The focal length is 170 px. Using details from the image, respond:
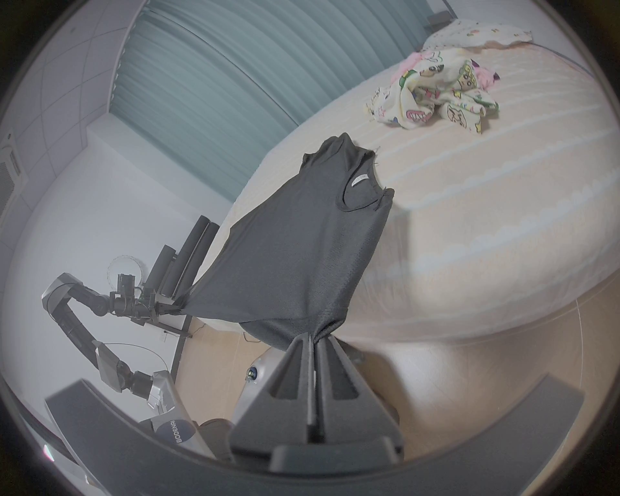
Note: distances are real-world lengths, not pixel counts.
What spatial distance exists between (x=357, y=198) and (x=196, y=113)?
223.6cm

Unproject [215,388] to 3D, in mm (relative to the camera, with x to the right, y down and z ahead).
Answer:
(-700, 1040, 909)

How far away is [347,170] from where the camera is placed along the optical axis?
279 mm

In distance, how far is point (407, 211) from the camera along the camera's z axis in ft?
0.616

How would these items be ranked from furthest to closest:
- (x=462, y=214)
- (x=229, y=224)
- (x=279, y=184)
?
1. (x=229, y=224)
2. (x=279, y=184)
3. (x=462, y=214)

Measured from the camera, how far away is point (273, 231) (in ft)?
1.208

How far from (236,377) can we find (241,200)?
1130 mm

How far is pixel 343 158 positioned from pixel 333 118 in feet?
1.708

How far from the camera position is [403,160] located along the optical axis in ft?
0.772

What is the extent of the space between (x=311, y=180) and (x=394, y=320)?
1.092ft

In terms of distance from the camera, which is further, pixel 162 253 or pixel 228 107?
pixel 162 253

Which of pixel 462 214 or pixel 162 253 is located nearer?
pixel 462 214

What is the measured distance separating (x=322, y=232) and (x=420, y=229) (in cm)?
13.0

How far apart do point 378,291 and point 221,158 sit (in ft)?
8.038

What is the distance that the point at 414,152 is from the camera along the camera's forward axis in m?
0.227

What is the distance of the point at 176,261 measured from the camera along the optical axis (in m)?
1.676

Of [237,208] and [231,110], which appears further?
[231,110]

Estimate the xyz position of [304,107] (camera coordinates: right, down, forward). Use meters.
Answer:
(-0.053, -1.328, 1.288)

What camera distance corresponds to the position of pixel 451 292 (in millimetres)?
128

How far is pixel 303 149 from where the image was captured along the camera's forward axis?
0.639m

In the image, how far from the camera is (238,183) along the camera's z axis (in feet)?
7.358

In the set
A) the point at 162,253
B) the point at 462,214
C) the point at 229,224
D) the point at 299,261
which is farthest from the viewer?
the point at 162,253

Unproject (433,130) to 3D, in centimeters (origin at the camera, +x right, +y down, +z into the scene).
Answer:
(22.3, -21.2, 21.9)
